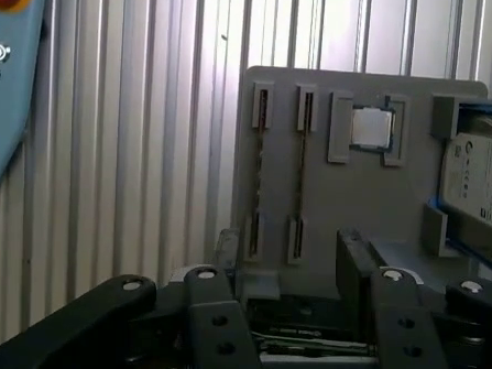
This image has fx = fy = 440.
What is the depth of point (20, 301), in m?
0.383
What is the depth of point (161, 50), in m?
0.367
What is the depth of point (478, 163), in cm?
31.1
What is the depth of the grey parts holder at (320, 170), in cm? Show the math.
Actual span: about 17.1 cm
Opposite edges: (236, 180), (436, 193)
Span in the image = sqrt((436 - 236)^2 + (193 - 180)^2) = 200 px
Depth = focal length * actual span / span in the image = 440 * 17.1 / 200 = 37.6 cm
